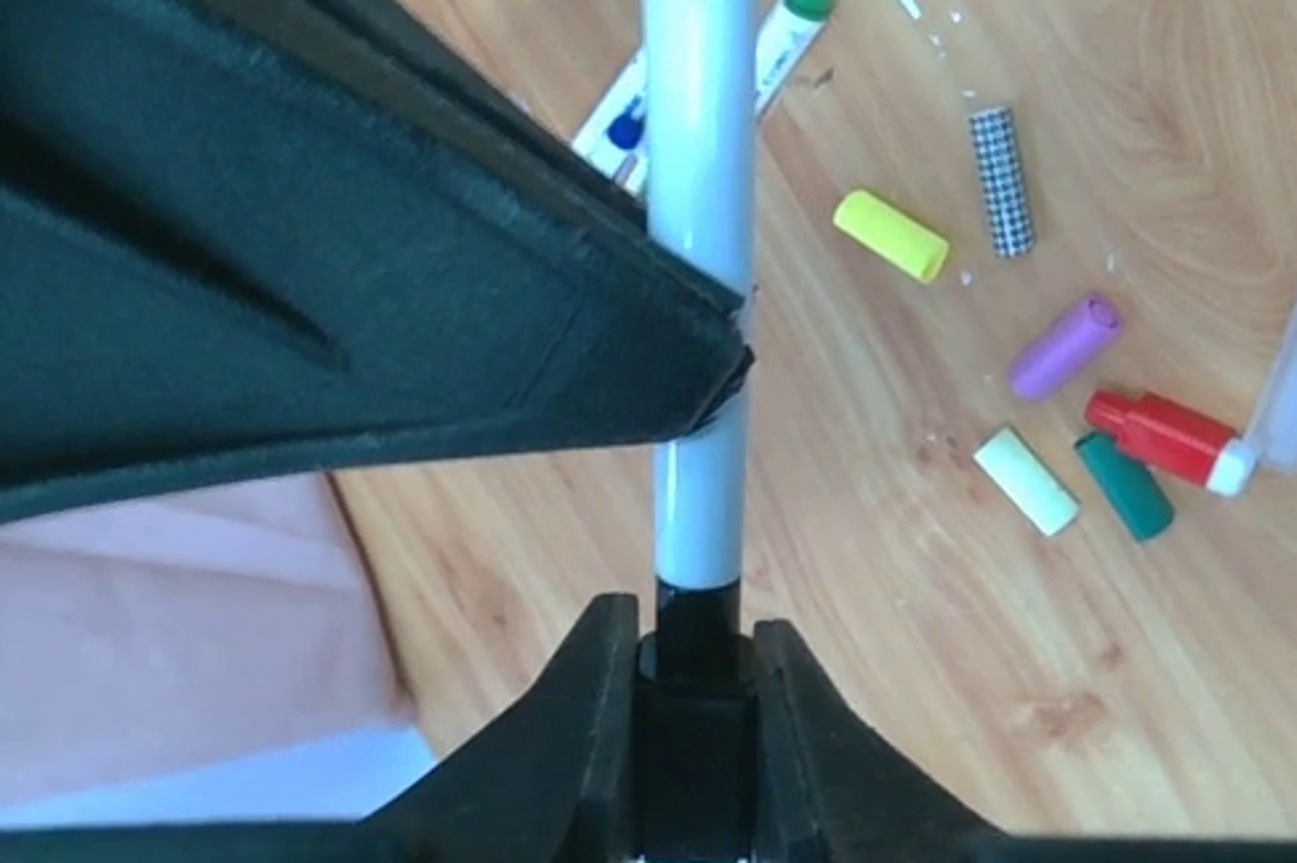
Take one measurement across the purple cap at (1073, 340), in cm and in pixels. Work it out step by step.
Real span ~ 3.3 cm
Endpoints: (1016, 394), (1112, 305)
Apparent span = sqrt((1112 - 1016)**2 + (394 - 305)**2) = 131 px
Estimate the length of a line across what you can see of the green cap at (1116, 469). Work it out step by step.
Real span ~ 3.1 cm
Endpoints: (1092, 434), (1160, 532)
Apparent span = sqrt((1160 - 1092)**2 + (532 - 434)**2) = 119 px
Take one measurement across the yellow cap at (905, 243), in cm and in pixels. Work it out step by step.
Real span ~ 3.3 cm
Endpoints: (841, 201), (942, 267)
Apparent span = sqrt((942 - 841)**2 + (267 - 201)**2) = 121 px
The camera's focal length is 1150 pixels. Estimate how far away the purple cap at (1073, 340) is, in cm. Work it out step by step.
Depth = focal length * real span / apparent span = 1150 * 3.3 / 131 = 29.0 cm
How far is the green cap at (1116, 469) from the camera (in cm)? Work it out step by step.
Depth = focal length * real span / apparent span = 1150 * 3.1 / 119 = 30.0 cm
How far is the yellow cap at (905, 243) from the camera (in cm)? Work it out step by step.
Depth = focal length * real span / apparent span = 1150 * 3.3 / 121 = 31.4 cm
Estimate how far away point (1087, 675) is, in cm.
33.7
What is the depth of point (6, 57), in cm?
9.7
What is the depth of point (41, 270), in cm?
10.5
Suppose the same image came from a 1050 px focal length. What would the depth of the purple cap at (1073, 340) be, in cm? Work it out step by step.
Depth = focal length * real span / apparent span = 1050 * 3.3 / 131 = 26.5 cm
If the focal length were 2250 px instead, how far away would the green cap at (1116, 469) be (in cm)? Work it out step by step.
Depth = focal length * real span / apparent span = 2250 * 3.1 / 119 = 58.6 cm
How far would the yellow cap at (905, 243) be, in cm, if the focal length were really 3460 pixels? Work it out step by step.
Depth = focal length * real span / apparent span = 3460 * 3.3 / 121 = 94.4 cm
